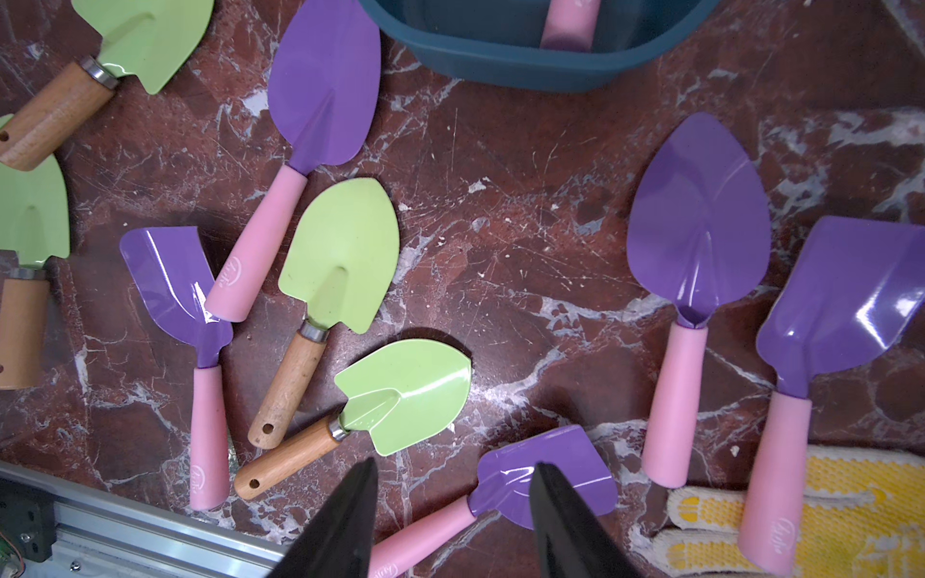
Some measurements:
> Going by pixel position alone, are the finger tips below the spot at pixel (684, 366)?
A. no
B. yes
B
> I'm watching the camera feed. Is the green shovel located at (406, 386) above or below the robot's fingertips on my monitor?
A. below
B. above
B
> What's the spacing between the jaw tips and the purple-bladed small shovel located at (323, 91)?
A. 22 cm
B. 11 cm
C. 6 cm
A
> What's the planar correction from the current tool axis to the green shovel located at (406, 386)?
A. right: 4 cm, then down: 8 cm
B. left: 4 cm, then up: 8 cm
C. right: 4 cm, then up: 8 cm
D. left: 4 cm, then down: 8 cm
D
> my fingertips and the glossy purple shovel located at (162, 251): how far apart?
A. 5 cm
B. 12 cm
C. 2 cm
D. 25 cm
D
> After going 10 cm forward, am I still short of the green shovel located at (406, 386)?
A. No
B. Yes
B
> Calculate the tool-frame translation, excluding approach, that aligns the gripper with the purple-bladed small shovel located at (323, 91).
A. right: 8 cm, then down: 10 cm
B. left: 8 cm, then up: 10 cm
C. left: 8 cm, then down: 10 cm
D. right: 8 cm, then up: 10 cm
B
